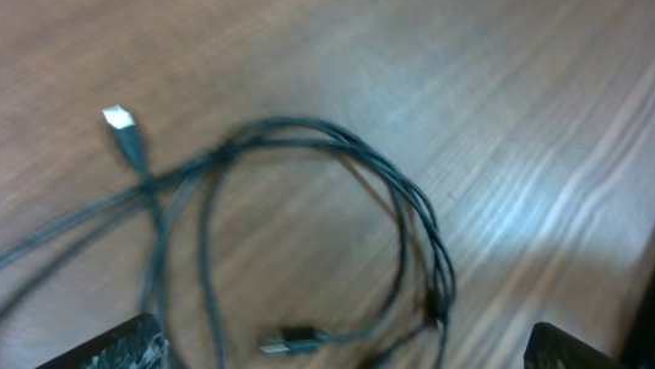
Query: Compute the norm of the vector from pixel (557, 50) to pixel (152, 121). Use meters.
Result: around 0.328 meters
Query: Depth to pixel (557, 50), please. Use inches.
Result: around 13.3 inches
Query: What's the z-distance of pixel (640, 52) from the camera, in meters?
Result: around 0.388 meters
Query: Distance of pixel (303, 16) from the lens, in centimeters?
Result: around 24.9 centimeters
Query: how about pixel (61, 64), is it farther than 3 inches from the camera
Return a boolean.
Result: true
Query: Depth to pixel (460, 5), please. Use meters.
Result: around 0.302 meters
